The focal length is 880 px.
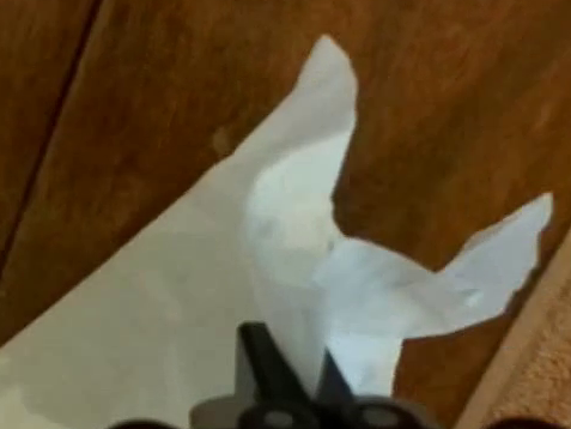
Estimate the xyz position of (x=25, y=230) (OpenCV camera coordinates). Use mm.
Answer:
(-69, 4, 225)

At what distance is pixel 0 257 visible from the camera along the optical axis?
0.741ft

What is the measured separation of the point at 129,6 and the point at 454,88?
85 millimetres

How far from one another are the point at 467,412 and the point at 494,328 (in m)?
0.027

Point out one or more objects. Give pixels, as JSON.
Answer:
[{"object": "napkin", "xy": [121, 343]}]

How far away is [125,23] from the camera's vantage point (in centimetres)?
21.4

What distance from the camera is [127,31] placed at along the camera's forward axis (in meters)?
0.215

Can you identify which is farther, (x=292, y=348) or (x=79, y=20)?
(x=79, y=20)

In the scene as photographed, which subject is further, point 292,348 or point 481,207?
point 481,207

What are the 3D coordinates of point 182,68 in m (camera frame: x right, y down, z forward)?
(-0.026, -0.036, 0.221)

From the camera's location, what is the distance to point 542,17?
237 millimetres

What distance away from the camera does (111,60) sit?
216 millimetres

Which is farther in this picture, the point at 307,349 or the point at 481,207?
the point at 481,207

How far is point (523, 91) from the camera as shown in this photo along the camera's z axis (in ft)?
0.795

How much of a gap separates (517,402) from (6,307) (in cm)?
14.9

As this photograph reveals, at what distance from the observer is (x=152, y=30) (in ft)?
0.710

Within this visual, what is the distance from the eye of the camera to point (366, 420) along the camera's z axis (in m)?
0.129

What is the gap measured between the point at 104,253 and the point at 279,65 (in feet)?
0.219
